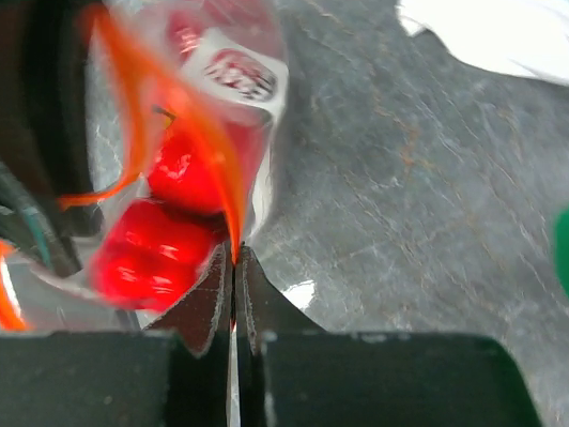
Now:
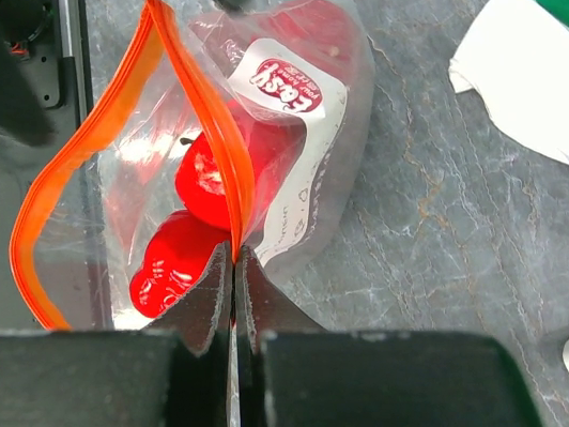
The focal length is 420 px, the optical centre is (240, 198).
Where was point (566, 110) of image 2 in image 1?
[518, 26]
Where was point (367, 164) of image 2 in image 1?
[341, 127]
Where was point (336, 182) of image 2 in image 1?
[316, 152]
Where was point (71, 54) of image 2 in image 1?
hidden
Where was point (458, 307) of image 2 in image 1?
[462, 243]
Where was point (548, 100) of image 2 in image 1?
[498, 20]
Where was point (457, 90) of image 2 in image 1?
[411, 34]
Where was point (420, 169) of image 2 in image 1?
[394, 119]
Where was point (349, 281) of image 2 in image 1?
[351, 243]
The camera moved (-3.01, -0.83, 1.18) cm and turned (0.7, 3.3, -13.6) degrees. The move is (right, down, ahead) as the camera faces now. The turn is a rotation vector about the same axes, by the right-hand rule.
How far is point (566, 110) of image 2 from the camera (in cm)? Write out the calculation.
Same point in image 1: (518, 26)
Lens distortion: small
Without the rotation = (518, 26) rotated by (-0.7, -3.3, 13.6) degrees = (514, 103)
Disparity in x = 514 - 566 = -52 px
Pixels from centre = 514 - 240 = 274 px
Depth = (focal length * move right - pixels from centre * move ahead) / disparity = (420 * (-3.01) - 274 * 1.18) / (-52) = (-1264.2 - 323.32) / (-52) = -1587.52 / (-52) = 30.5 cm
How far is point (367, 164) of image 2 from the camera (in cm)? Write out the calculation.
Same point in image 1: (341, 127)
Lens distortion: small
Without the rotation = (341, 127) rotated by (-0.7, -3.3, 13.6) degrees = (329, 156)
Disparity in x = 329 - 367 = -38 px
Pixels from centre = 329 - 240 = 89 px
Depth = (focal length * move right - pixels from centre * move ahead) / disparity = (420 * (-3.01) - 89 * 1.18) / (-38) = (-1264.2 - 105.02) / (-38) = -1369.22 / (-38) = 36.0 cm
